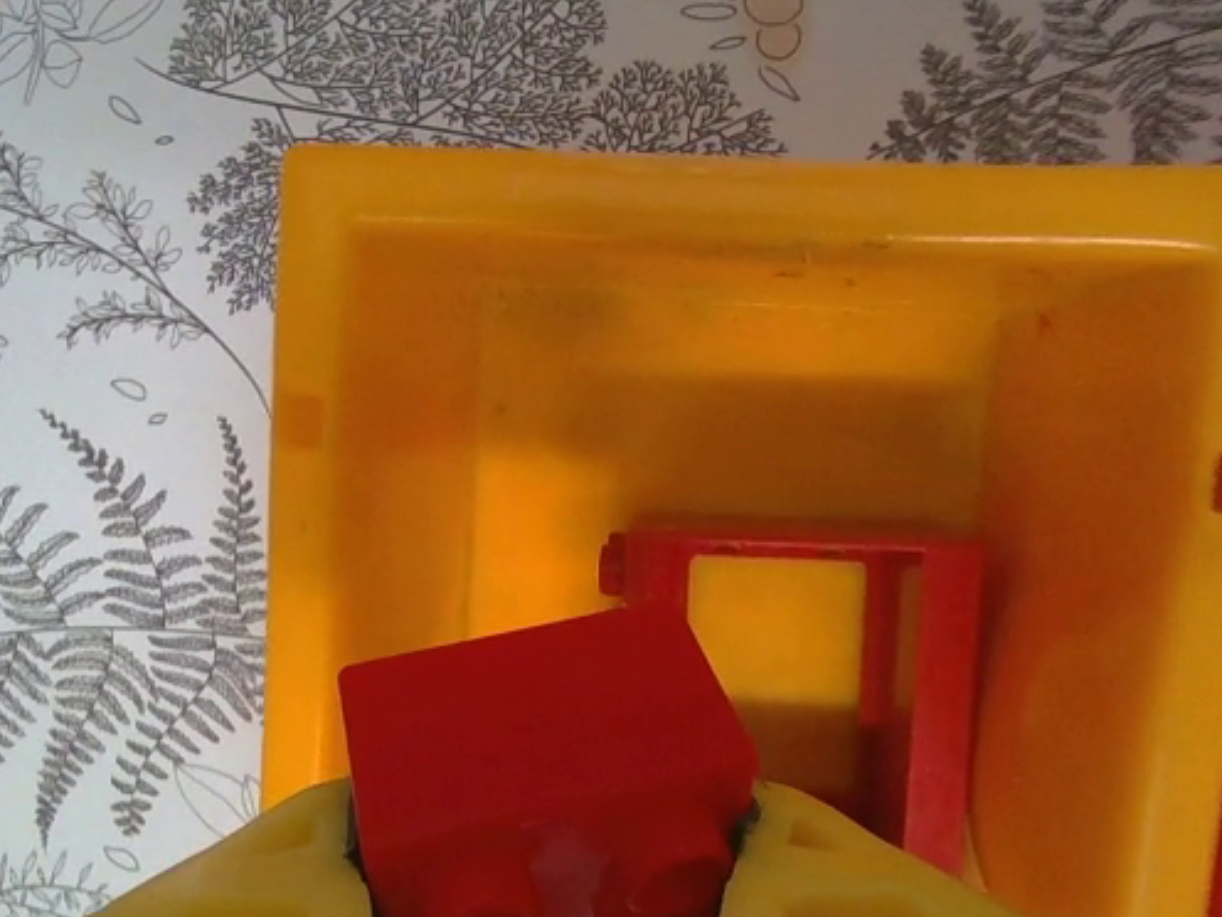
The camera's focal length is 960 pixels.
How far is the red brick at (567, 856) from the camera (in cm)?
8.0
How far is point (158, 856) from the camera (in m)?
0.222
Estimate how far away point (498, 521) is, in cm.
19.8
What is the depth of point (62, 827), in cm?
22.6
